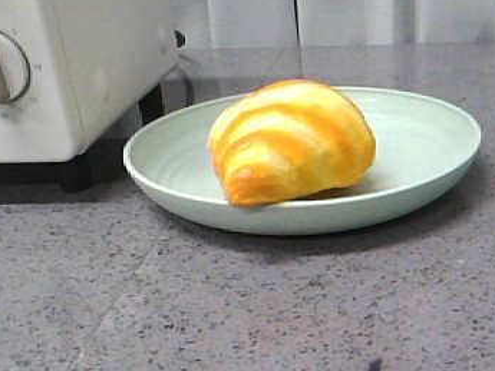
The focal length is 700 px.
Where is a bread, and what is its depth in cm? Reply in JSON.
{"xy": [289, 141], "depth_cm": 31.5}
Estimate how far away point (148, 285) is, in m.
0.31
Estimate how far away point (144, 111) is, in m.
0.52
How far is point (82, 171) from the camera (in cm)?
40.2
